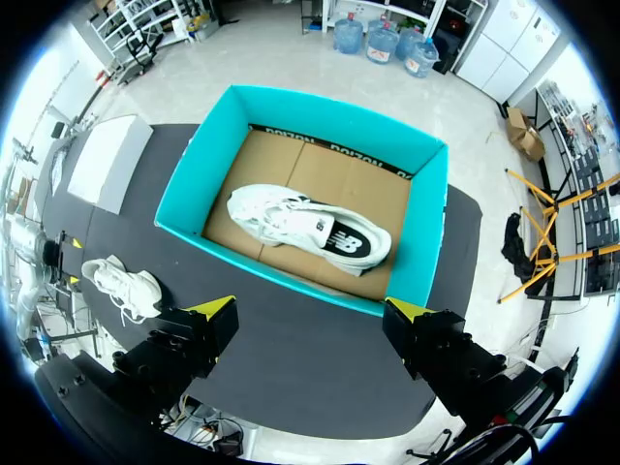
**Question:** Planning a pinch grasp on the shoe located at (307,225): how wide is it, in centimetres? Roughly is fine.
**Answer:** approx. 7 cm

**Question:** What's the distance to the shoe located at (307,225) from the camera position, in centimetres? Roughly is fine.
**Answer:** approx. 30 cm

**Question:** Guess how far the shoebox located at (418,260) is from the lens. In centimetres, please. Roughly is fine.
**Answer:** approx. 28 cm

